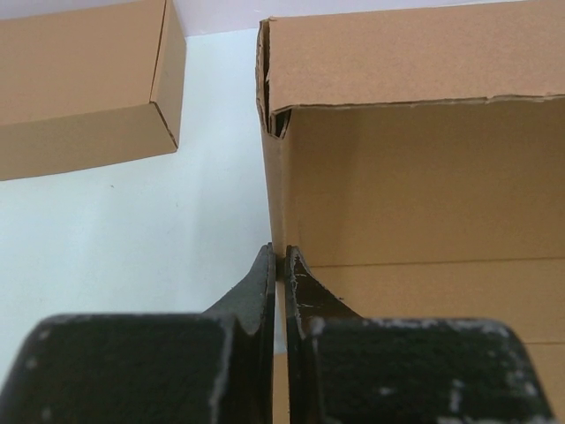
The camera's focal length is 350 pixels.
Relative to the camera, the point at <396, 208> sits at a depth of 207 millimeters.
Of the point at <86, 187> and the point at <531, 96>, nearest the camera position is the point at <531, 96>.
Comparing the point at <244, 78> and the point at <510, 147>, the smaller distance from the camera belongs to the point at <510, 147>.
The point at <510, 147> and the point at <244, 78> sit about 301 millimeters from each other.
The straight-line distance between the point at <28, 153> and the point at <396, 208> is 329 millimeters.
